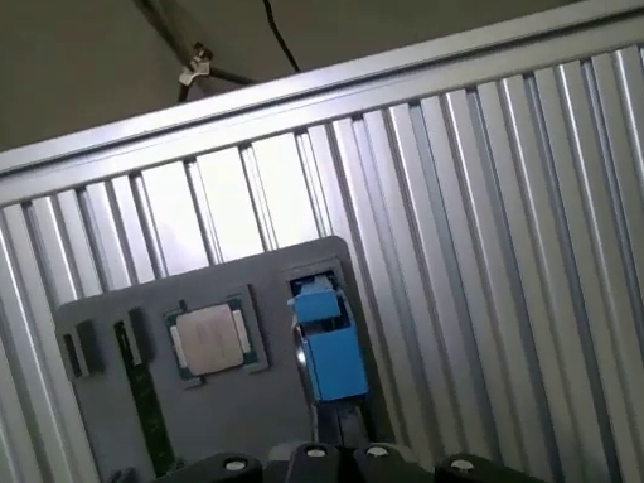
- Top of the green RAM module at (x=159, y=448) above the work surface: 0.025 m
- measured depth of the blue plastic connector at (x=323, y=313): 0.181 m
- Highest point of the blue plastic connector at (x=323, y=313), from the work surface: 0.154 m
